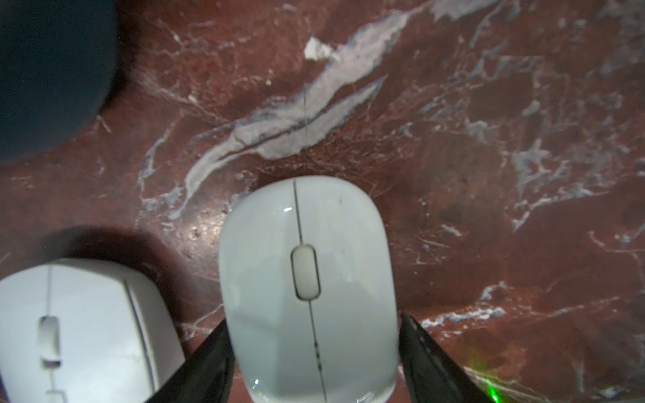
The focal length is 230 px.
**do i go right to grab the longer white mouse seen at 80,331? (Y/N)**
N.

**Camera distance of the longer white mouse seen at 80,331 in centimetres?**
7.9

